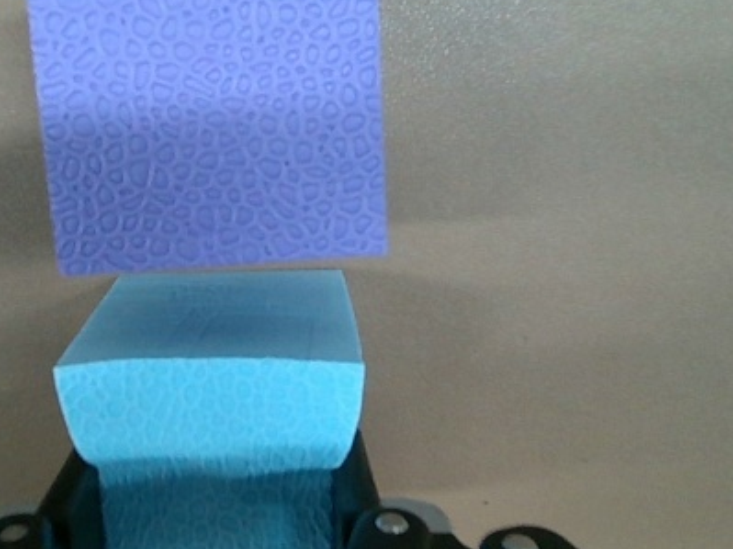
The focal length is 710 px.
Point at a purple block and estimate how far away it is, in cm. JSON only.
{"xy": [204, 54], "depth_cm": 11.9}
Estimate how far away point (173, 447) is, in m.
0.134
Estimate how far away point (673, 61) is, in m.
0.178
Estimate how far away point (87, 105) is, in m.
0.121
